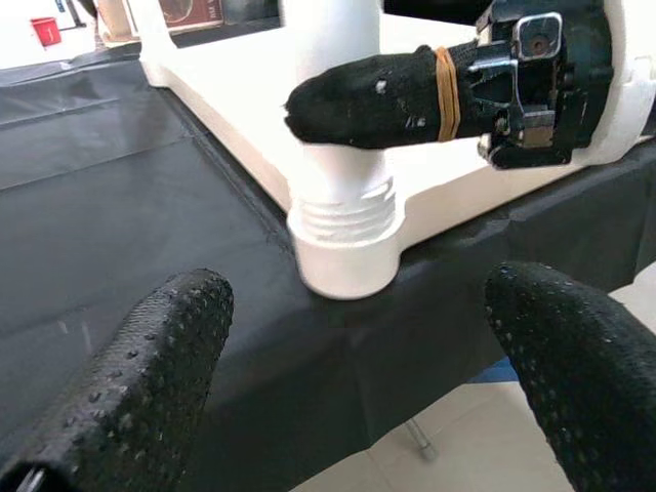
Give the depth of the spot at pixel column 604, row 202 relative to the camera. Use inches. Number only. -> 9.0
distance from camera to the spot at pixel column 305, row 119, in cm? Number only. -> 13.0
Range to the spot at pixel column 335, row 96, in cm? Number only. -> 12.3
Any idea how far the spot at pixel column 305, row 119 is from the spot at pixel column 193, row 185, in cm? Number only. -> 18.1
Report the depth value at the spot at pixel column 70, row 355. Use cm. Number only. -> 17.2
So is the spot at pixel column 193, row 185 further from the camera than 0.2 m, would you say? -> Yep
